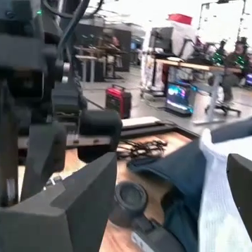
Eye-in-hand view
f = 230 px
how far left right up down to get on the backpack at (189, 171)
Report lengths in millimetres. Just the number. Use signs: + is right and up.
43, -128
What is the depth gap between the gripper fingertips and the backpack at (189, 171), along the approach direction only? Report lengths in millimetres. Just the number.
198
